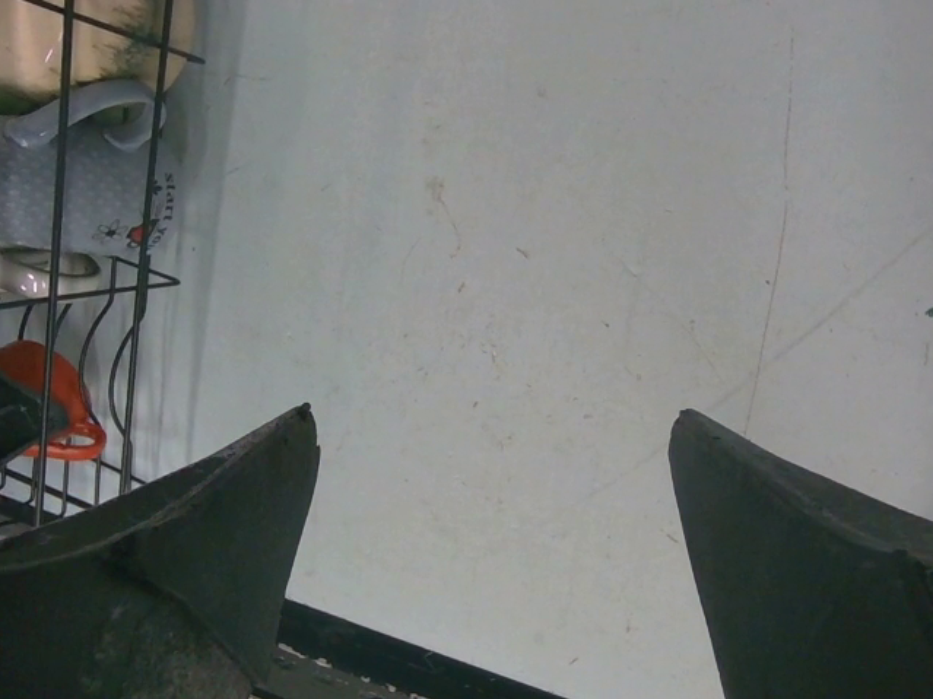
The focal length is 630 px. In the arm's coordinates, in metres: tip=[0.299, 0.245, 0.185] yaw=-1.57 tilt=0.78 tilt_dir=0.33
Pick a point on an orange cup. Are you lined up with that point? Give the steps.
Orange cup: pixel (18, 358)
Spot straight below the gripper: (601, 331)
Gap right in the image ≈ -0.325 m
Gap up in the image ≈ -0.021 m
Image right, in the arm's axes = (cos(yaw), sin(yaw)) = (cos(-1.57), sin(-1.57)) = (0.001, -1.000)
Image up, in the arm's axes = (-sin(yaw), cos(yaw)) = (1.000, 0.001)
Move = gap right × image right + gap up × image up = -0.325 × (0.001, -1.000) + (-0.021) × (1.000, 0.001) = (-0.021, 0.325) m
New position = tip + move = (0.299, 0.245) + (-0.021, 0.325) = (0.278, 0.570) m
Length of the move = √((-0.021)² + 0.325²) = 0.326 m
Lined up (within 0.02 m)? 0.326 ≥ 0.02, so no
